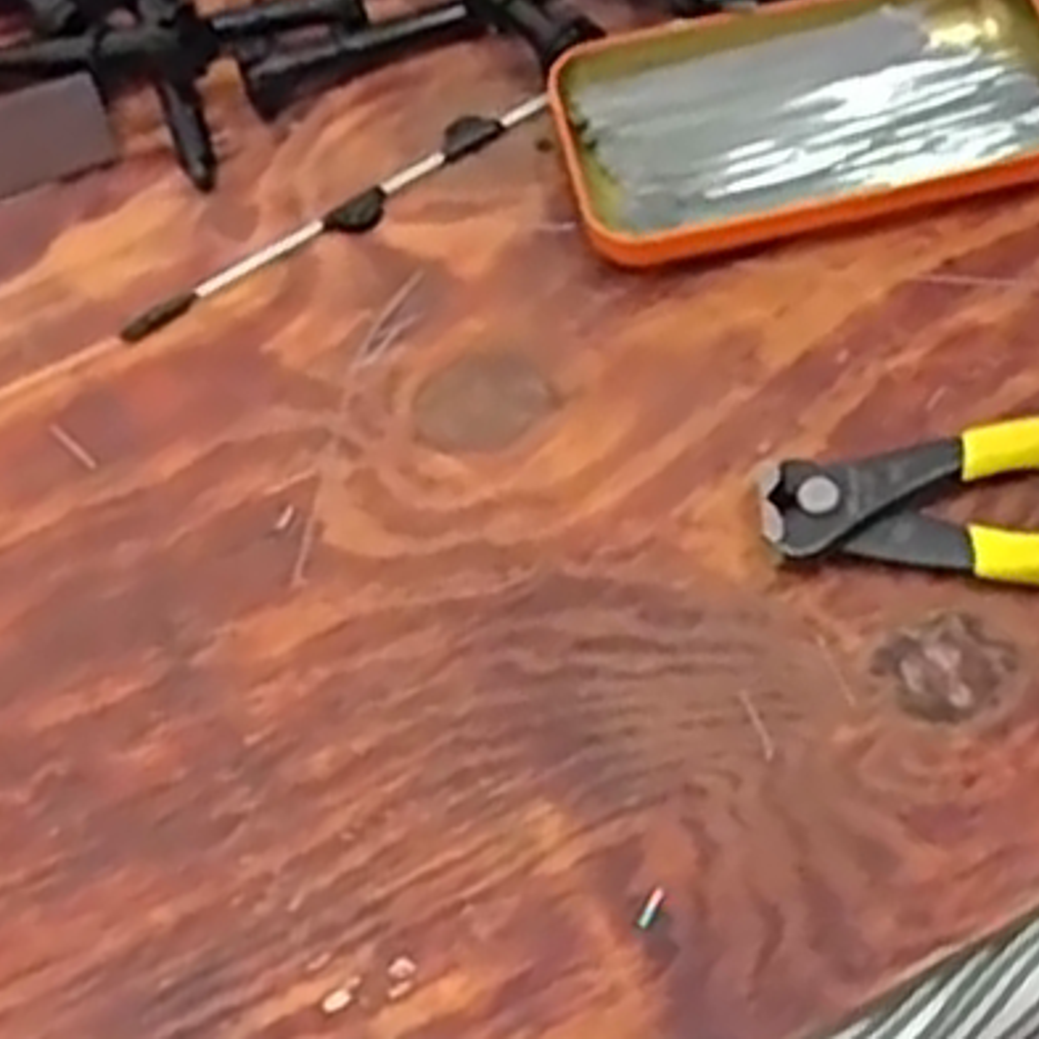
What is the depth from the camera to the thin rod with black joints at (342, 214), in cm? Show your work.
Edges: (136, 343), (540, 96)
Actual size parallel to the image plane ≈ 13.1 cm
Size in the image = √((540 − 136)² + (343 − 96)²) = 474 px
Focal length ≈ 1770 px
Depth = focal length × actual size / size in the image = 1770 × 13.1 / 474 = 48.9 cm
